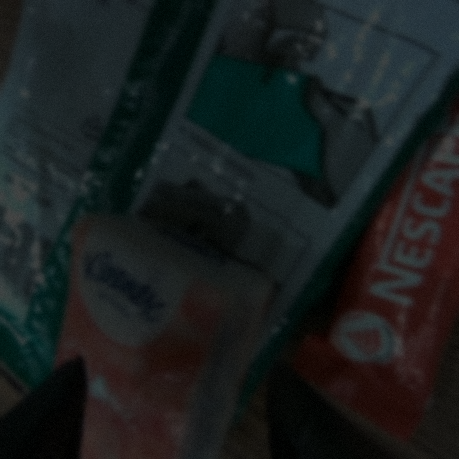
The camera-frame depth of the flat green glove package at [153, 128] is 4.9 in.
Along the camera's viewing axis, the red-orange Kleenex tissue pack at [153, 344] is 4.0 in out.
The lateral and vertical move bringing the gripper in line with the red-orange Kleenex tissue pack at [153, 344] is 0.2 in left and 0.1 in up.
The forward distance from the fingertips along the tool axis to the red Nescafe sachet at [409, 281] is 0.4 in.
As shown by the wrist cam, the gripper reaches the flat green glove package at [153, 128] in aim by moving up.
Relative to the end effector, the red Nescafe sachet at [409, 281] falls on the right.
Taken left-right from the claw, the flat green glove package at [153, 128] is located 0.3 in left.
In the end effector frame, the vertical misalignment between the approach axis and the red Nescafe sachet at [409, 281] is 0.8 in up.
